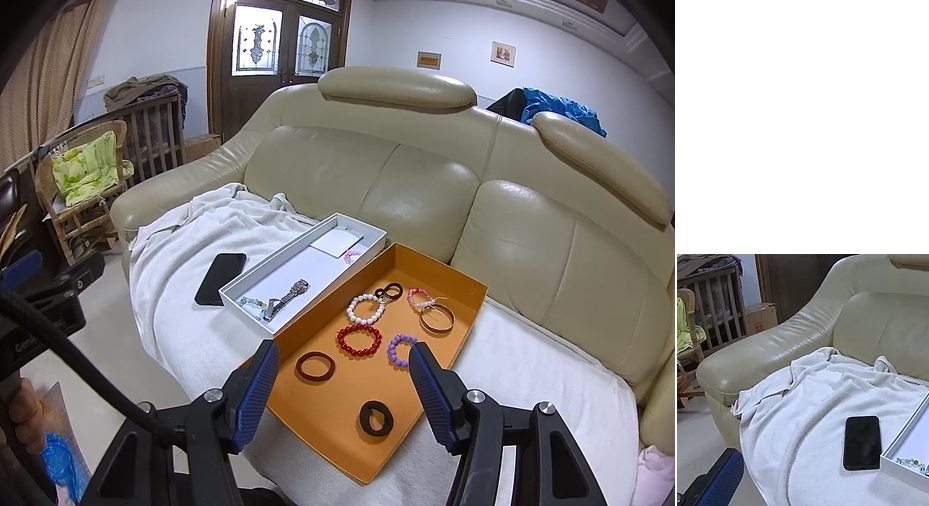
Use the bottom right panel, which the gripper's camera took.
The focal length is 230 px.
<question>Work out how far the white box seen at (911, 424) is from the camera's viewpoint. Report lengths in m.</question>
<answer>0.447 m</answer>
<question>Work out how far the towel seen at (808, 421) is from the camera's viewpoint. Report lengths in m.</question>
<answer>0.492 m</answer>
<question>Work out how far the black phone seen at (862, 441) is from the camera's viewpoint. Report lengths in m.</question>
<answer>0.443 m</answer>
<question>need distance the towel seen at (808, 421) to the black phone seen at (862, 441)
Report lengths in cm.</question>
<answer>12.8 cm</answer>
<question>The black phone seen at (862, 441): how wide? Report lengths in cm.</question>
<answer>7.5 cm</answer>
